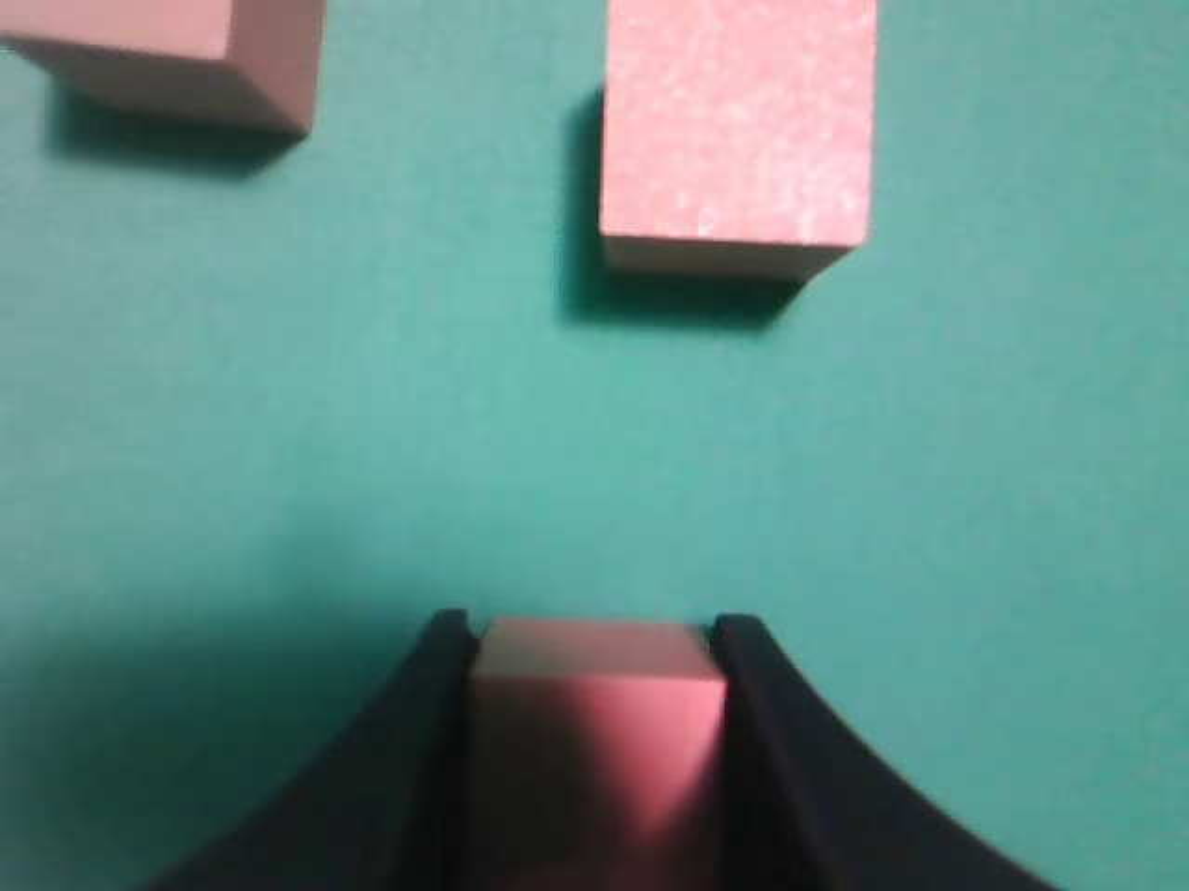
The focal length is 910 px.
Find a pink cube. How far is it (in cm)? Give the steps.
Pixel: (740, 101)
Edge pixels: (603, 132), (871, 142)
Span in the image = √((871 − 603)² + (142 − 132)²) = 268 px
Physical span ≈ 3.3 cm
Depth = focal length × physical span ÷ span in the image = 910 × 3.3 ÷ 268 = 11.2 cm
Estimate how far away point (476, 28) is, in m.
0.144
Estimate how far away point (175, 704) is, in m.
0.144
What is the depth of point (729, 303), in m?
0.143
